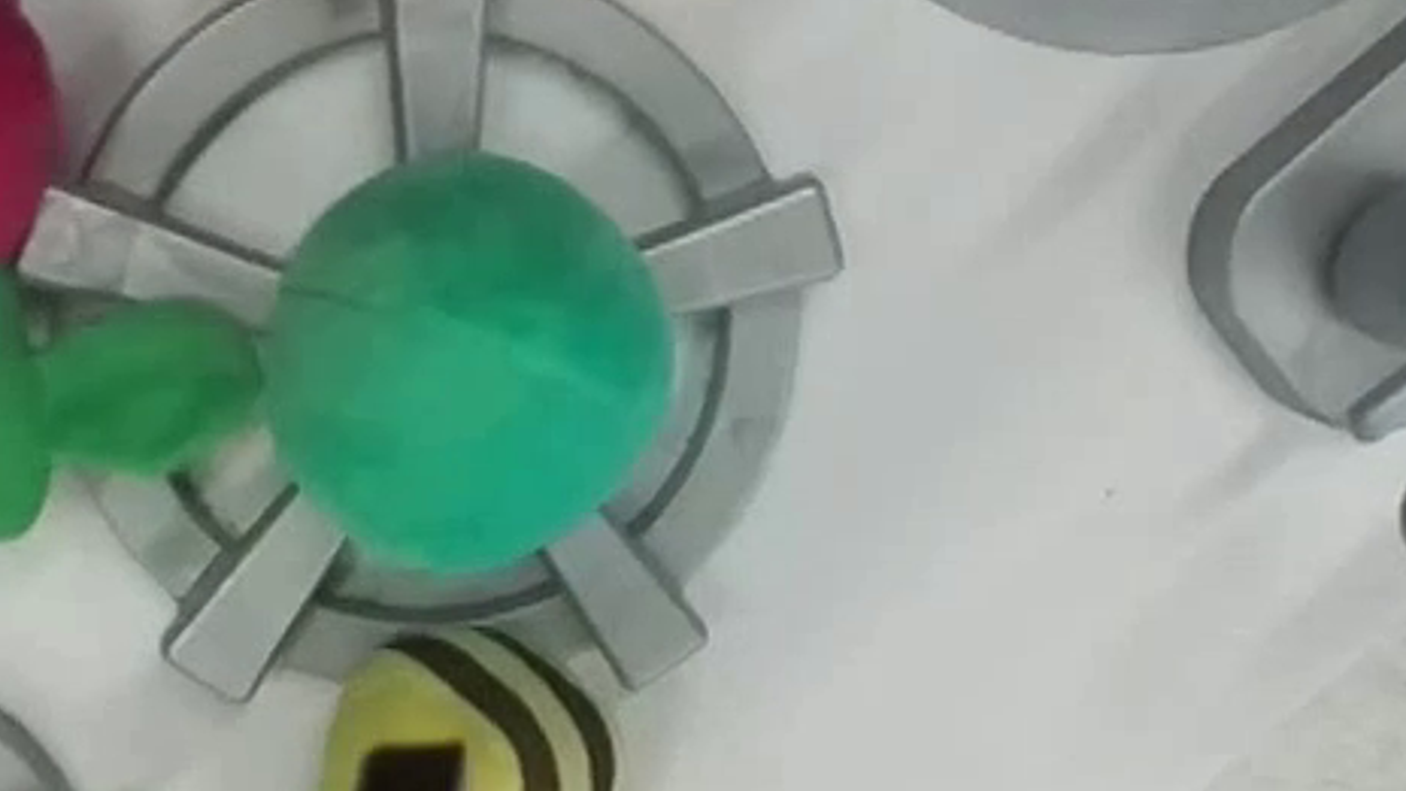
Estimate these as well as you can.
<question>Check whether the width of the green ball seen at (465, 347) is under 0.1 meters.</question>
<answer>Yes</answer>
<question>How far away does the green ball seen at (465, 347) sit from the point where this was shot, in metres?</question>
<answer>About 0.333 meters</answer>
